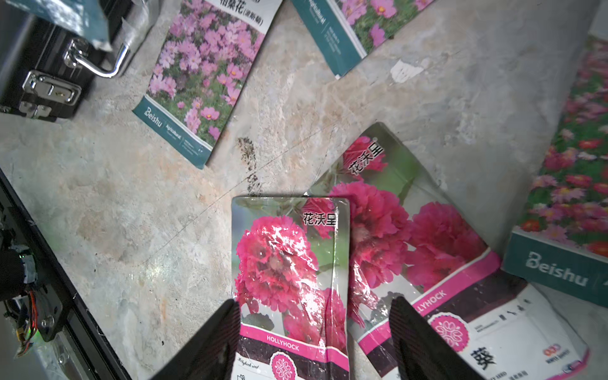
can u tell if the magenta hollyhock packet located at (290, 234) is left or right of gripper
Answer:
left
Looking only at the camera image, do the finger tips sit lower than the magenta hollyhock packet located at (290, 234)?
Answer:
yes
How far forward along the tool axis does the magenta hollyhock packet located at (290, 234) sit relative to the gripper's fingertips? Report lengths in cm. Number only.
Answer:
7.6
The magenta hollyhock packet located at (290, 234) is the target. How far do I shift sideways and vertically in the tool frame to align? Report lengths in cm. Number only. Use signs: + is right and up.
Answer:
(-1.7, -2.0)
